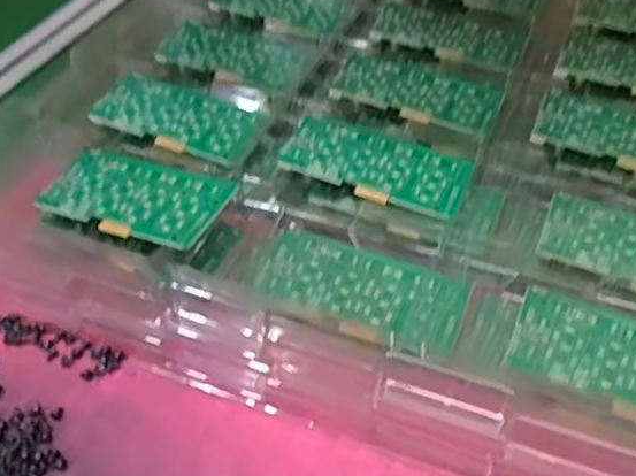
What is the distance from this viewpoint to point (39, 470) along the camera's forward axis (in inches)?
11.90

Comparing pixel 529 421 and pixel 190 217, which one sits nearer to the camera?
pixel 529 421

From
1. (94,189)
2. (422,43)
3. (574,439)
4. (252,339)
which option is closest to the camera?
(574,439)

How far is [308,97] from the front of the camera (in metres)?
0.433

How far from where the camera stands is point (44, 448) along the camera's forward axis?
30.9 centimetres

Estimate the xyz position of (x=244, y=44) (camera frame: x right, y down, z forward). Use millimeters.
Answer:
(-47, -123, 465)

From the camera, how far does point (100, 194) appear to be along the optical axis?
0.359 metres

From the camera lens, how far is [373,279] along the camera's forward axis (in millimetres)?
343

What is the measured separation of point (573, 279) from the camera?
354 millimetres

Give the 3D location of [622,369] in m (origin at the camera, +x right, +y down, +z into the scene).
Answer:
(0.125, 0.054, 0.303)

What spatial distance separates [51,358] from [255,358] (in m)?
0.100

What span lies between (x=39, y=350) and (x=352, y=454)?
0.158m

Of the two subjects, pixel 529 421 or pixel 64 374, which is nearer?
pixel 529 421

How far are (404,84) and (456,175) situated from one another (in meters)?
0.078

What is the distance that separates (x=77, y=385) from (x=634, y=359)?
24.4cm

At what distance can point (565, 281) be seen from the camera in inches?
13.90

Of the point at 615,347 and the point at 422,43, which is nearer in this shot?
the point at 615,347

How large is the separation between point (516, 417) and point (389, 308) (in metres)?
0.072

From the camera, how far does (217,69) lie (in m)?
0.445

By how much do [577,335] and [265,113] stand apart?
0.684ft

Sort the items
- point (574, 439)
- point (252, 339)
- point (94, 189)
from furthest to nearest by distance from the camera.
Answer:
point (94, 189)
point (252, 339)
point (574, 439)

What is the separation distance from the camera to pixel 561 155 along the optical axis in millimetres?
398

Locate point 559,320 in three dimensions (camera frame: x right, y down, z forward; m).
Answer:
(0.105, 0.036, 0.319)
